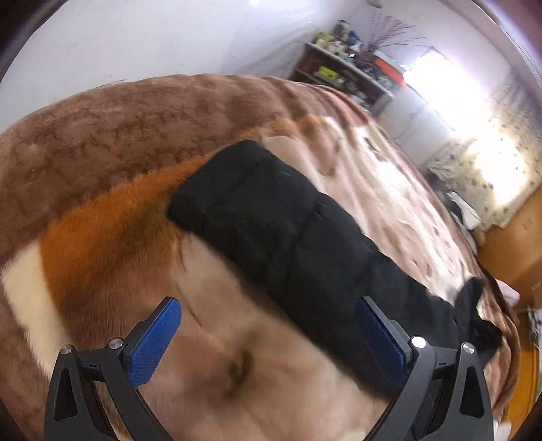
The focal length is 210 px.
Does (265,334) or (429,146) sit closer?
(265,334)

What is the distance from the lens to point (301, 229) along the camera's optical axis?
192 millimetres

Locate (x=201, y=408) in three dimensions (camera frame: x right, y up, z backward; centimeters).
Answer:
(-5.4, -13.9, -12.0)

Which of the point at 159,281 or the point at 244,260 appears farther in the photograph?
the point at 244,260

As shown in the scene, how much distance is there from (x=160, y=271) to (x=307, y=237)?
0.434 feet

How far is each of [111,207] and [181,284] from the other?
0.288 ft

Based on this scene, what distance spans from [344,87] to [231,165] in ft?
5.07

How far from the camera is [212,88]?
23.8cm

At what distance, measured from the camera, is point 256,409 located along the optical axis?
13.7 centimetres

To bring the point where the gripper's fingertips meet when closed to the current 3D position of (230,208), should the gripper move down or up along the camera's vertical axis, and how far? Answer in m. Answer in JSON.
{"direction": "up", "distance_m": 0.060}

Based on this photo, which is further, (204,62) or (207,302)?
(204,62)

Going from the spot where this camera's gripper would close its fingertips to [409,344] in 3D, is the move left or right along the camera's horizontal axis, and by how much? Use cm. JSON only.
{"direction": "right", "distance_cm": 5.8}

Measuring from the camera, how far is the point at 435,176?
125.4 cm

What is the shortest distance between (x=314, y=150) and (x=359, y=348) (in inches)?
11.34

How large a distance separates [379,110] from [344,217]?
5.150 feet

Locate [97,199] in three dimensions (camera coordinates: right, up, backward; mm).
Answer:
(-142, 31, -128)

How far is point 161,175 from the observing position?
0.553ft

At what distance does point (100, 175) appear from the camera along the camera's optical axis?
132 millimetres

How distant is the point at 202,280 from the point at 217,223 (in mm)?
50

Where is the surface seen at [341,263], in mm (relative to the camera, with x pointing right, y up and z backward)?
(71, -26, -197)

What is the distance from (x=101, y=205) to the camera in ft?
0.43

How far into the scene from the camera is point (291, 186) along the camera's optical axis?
204 mm

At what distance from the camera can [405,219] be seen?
422 millimetres

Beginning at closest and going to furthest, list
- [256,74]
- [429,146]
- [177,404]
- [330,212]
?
1. [177,404]
2. [330,212]
3. [256,74]
4. [429,146]

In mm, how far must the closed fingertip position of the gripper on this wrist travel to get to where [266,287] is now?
49

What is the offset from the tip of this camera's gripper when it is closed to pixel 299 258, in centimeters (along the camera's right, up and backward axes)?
(2.8, 1.6, -5.4)

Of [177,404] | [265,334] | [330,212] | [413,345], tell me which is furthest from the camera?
[330,212]
